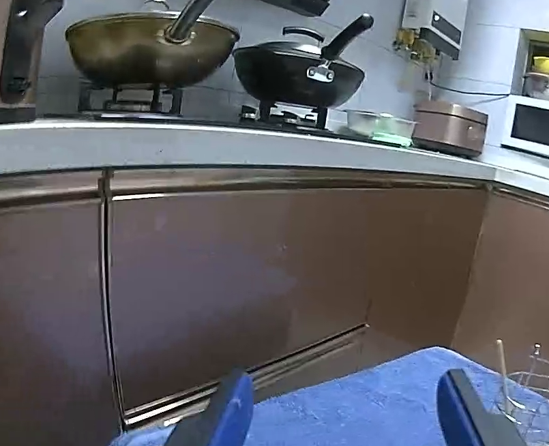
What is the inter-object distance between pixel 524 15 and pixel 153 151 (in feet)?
6.101

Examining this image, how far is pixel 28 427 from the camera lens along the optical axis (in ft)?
1.352

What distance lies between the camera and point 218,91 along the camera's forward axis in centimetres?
114.3

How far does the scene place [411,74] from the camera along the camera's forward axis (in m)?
1.704

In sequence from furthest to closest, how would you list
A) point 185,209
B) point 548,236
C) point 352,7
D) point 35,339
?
point 352,7
point 548,236
point 185,209
point 35,339

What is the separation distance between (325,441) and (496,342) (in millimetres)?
1027

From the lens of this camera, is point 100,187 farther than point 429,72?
No

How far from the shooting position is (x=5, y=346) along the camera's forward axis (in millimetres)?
383

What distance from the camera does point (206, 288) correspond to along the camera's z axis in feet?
1.858

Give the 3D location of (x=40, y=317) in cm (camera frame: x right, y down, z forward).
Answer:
(-26.7, 9.6, 41.0)

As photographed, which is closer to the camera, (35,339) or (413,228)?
(35,339)

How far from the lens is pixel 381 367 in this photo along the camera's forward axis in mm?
645

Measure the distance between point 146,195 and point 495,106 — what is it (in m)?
1.716

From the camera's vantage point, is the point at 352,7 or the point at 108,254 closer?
the point at 108,254

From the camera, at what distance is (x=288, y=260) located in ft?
2.187

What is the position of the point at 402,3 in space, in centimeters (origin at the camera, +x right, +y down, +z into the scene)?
(49.0, -94.0, 152.8)

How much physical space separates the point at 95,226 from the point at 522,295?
1228mm

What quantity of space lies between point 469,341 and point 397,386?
2.842 ft

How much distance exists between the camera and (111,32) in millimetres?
576

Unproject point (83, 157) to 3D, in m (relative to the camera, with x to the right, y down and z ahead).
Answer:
(-0.201, -0.071, 0.403)

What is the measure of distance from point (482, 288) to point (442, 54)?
1197 millimetres

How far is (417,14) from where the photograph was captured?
1.485 m

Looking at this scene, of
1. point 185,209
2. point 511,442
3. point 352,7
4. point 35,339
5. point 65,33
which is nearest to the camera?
point 511,442
